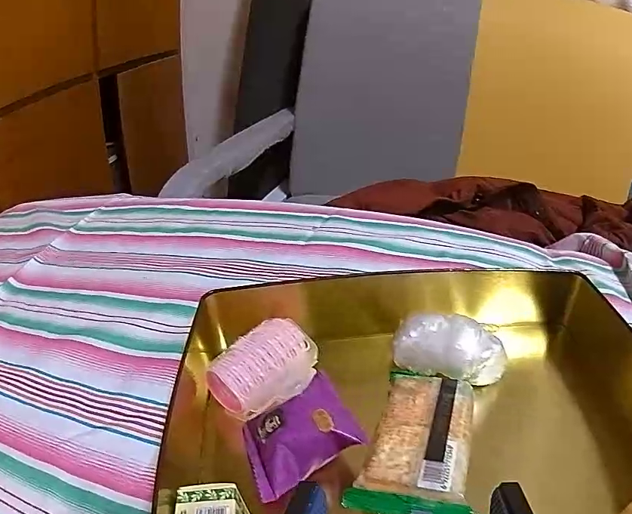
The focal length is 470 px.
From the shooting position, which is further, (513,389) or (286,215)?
(286,215)

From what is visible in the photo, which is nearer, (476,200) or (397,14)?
(476,200)

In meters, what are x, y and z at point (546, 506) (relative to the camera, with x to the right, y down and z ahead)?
(0.120, 0.129, 0.197)

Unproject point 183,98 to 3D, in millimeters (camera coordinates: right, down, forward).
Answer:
(-448, -537, 1442)

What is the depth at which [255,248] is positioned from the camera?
0.46m

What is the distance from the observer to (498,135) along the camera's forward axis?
2.968 ft

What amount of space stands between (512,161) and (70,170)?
1004mm

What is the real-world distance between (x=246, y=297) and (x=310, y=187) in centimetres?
81.1

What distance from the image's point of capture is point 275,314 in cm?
31.7

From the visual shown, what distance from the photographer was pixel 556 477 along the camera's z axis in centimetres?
21.3

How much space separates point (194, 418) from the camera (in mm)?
246

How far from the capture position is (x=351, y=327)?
0.33m

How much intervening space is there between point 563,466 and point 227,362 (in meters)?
0.21

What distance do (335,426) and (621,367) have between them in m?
0.19

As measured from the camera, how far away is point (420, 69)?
92.9cm

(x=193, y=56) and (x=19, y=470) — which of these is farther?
(x=193, y=56)

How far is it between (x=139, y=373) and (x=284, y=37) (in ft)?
3.26

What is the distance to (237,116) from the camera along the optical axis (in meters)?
1.21

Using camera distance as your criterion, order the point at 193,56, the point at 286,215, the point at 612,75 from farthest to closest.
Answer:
the point at 193,56
the point at 612,75
the point at 286,215

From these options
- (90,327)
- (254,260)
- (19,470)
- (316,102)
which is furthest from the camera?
(316,102)

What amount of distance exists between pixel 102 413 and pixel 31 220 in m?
0.47

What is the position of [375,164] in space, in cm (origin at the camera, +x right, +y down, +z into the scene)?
(12.7, -20.8, 102.5)

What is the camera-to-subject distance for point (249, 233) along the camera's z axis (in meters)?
0.49
